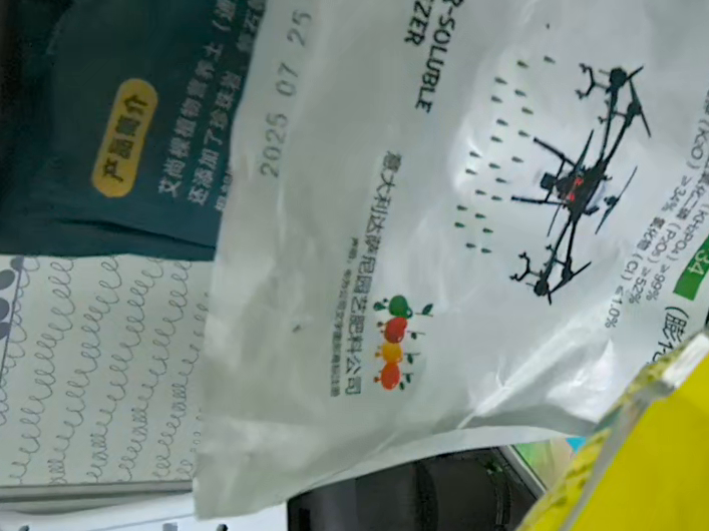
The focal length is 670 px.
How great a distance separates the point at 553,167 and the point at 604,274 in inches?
1.62

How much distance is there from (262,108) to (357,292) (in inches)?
2.09

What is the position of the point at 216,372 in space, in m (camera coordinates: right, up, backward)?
(-0.032, -0.026, -0.187)

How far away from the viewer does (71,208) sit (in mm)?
210

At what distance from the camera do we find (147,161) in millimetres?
208

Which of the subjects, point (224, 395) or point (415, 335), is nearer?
point (224, 395)

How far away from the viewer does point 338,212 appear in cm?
19.1

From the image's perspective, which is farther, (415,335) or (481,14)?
(415,335)

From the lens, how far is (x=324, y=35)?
0.17 metres

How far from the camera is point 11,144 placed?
0.20 meters

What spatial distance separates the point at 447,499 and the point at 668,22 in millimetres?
323

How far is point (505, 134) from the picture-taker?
19.4 centimetres

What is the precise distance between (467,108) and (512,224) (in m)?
0.04

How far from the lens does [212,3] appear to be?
7.85 inches

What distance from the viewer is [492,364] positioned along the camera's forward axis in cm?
22.2

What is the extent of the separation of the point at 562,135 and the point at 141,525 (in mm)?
347

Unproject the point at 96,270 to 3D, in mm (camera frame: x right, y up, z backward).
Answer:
(-197, -9, -641)

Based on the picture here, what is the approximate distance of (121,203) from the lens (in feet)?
0.69

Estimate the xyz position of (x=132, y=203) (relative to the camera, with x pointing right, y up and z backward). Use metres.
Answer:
(-0.056, 0.014, -0.212)

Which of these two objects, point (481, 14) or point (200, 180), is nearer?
point (481, 14)

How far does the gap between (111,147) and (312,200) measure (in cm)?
5.4
